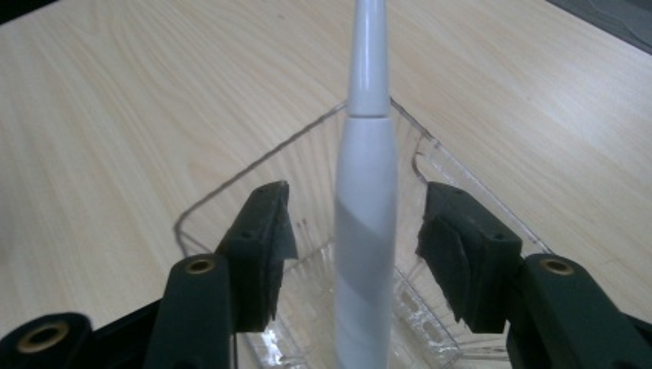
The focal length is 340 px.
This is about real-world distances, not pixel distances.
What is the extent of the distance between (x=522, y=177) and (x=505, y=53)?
0.125 meters

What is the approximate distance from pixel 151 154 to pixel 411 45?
0.783ft

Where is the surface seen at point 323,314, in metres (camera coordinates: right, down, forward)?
(-0.001, 0.077, 0.198)

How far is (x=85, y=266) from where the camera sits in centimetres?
21.9

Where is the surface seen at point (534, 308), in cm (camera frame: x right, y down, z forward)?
(3.8, 2.3, 6.1)

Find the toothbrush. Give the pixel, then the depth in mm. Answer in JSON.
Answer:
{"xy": [368, 206], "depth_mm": 108}

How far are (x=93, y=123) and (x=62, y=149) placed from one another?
1.20 inches

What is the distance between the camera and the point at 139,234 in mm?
227

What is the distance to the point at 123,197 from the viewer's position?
242 mm

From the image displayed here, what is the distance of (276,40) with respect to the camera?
0.311m

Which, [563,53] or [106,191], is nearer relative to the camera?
[106,191]

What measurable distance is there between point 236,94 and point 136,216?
12.4cm

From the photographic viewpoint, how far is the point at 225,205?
115 millimetres

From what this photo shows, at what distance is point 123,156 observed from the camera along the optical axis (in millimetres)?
259

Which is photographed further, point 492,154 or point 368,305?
point 492,154

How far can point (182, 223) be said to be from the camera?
0.374ft

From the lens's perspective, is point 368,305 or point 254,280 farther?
point 368,305

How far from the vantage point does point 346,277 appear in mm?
105
